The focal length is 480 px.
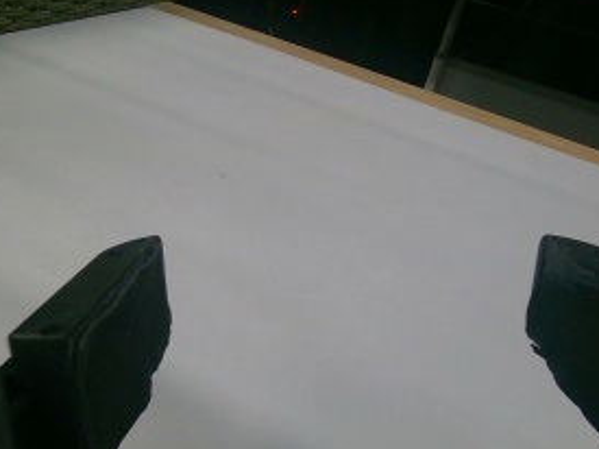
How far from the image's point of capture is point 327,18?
1844 millimetres

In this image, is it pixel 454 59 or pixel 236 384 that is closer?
pixel 236 384

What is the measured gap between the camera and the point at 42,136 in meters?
0.282

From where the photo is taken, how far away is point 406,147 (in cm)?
35.9

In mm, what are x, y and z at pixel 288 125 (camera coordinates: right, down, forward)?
(-8, -73, 353)

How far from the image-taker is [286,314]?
20.6 cm

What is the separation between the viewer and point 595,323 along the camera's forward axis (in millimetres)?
77

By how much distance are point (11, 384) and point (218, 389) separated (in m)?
0.116

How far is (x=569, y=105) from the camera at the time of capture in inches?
60.87

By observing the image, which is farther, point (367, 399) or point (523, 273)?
point (523, 273)

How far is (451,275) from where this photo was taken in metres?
0.246

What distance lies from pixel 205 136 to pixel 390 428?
0.219 meters

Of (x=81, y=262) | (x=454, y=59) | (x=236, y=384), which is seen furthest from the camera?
(x=454, y=59)

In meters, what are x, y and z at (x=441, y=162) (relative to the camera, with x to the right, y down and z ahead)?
(0.105, -0.046, 0.350)

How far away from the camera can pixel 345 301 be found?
0.219 metres

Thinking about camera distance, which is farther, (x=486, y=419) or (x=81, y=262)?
(x=81, y=262)

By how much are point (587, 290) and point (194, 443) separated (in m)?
0.128

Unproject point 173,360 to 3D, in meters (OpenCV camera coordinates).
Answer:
(-0.047, 0.051, 0.178)

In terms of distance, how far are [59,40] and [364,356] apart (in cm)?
37.2

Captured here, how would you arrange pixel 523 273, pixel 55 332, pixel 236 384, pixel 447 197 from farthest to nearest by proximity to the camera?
1. pixel 447 197
2. pixel 523 273
3. pixel 236 384
4. pixel 55 332

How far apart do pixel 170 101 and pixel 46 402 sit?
31.6cm

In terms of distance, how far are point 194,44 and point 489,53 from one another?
4.787ft

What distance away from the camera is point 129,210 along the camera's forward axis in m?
0.243
